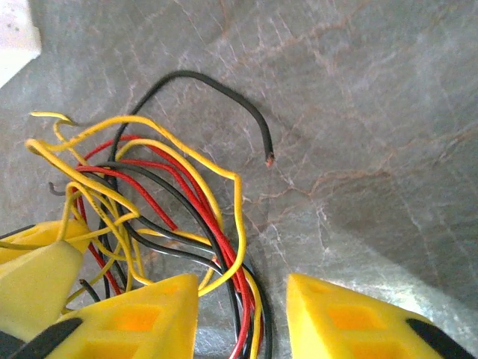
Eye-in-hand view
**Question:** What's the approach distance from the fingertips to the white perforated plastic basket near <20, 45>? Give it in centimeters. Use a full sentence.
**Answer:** The forward distance from the fingertips along the gripper's pointing direction to the white perforated plastic basket near <20, 45> is 18.2 centimeters.

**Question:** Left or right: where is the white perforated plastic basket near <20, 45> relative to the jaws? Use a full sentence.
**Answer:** The side of the gripper that the white perforated plastic basket near <20, 45> is on is the left.

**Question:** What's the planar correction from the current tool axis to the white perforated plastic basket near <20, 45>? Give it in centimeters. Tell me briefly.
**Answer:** Move 17.5 centimeters to the left and 6.6 centimeters up.

